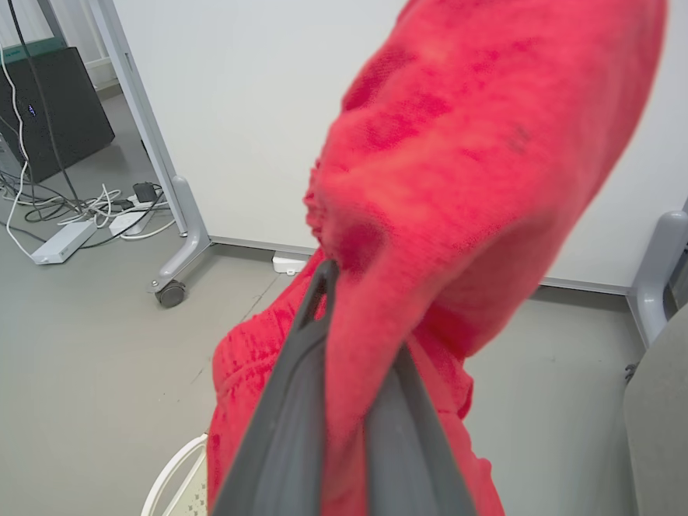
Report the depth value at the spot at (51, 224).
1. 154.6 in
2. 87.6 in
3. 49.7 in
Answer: 3
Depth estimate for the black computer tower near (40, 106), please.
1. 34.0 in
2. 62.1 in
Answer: 2
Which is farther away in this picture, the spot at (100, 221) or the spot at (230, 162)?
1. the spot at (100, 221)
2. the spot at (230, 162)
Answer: 1
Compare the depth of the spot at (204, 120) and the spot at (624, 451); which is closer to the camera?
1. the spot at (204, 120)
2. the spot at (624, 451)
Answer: 2
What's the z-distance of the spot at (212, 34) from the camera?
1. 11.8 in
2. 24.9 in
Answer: 2
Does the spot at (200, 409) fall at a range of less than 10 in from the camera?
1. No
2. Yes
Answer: 1
